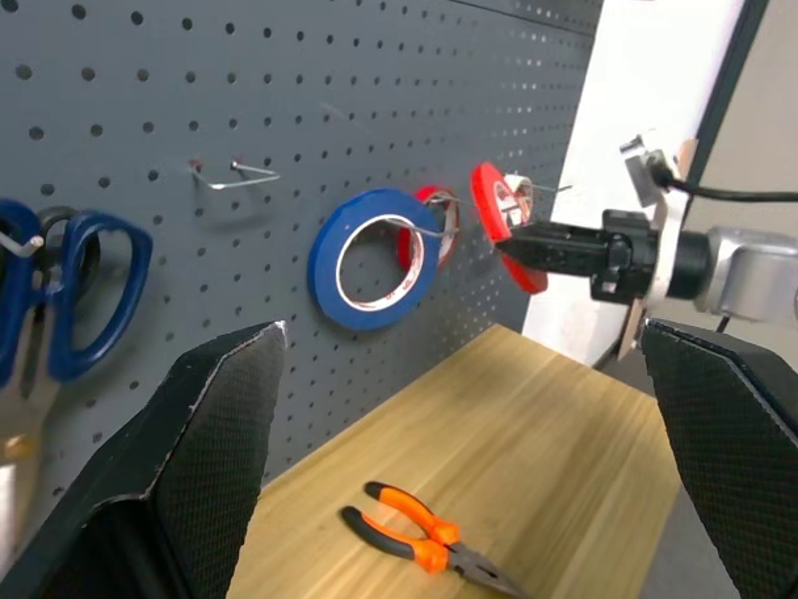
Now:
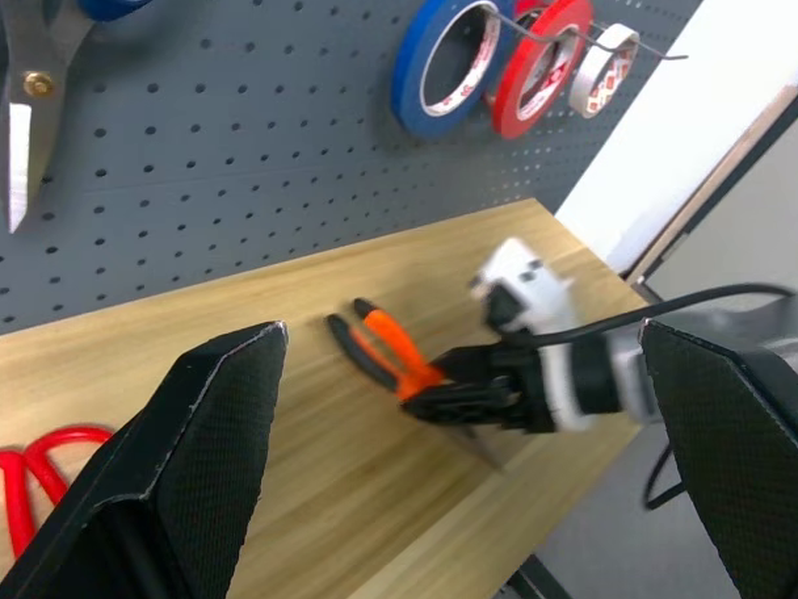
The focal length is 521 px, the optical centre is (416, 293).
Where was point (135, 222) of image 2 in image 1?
hidden
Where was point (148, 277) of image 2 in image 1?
hidden
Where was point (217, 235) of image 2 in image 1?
hidden
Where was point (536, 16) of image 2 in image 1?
[435, 200]
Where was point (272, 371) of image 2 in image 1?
on the gripper
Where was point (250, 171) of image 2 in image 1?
hidden
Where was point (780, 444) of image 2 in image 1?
on the gripper
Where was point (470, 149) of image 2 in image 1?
[422, 311]
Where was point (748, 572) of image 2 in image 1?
on the gripper
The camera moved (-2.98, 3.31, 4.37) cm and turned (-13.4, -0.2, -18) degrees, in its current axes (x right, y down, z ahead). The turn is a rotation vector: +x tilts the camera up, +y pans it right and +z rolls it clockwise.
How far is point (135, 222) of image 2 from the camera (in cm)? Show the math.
Match in image 1: hidden, so can't triangulate
Depth ≈ 31.1 cm
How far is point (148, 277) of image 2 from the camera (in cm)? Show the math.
Match in image 1: hidden, so can't triangulate
Depth ≈ 35.0 cm
